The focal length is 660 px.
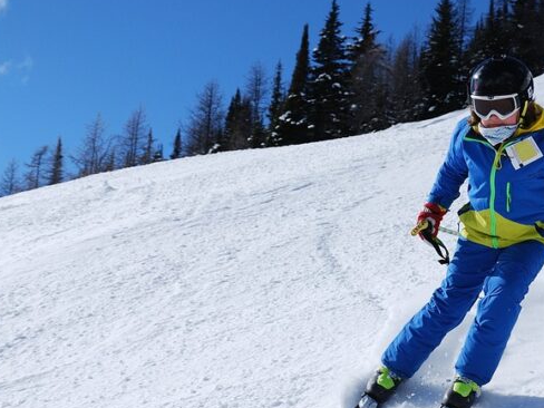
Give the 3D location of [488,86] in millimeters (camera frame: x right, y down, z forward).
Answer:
(1086, -586, 3258)

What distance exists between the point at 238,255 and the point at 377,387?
2.90 meters

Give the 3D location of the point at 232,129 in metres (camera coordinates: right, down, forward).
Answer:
(-3.25, -6.21, 56.66)

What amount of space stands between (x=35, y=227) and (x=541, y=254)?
6.52 meters

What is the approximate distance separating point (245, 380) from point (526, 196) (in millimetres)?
1737

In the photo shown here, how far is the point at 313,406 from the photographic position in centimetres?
310

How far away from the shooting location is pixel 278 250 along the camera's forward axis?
5.83 meters

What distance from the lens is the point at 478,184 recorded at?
3409 millimetres

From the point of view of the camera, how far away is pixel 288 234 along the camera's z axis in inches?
247

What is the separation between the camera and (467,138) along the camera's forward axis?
348 cm

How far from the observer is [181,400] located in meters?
3.38

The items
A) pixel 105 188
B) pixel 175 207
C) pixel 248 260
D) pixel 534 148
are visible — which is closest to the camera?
pixel 534 148

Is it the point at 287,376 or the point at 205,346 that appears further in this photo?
the point at 205,346

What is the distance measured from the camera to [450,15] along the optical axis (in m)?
42.7

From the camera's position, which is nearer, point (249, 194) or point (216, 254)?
point (216, 254)

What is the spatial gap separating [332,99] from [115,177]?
1108 inches

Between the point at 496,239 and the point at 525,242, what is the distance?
5.6 inches

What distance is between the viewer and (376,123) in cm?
4515

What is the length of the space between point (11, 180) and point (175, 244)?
64.1 m

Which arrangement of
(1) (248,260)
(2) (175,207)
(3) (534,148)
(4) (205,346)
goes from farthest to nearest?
(2) (175,207) → (1) (248,260) → (4) (205,346) → (3) (534,148)

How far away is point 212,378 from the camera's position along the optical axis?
358cm

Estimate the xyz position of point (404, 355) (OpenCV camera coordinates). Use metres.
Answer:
(0.64, 0.73, 3.12)

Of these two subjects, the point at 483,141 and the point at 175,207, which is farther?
the point at 175,207
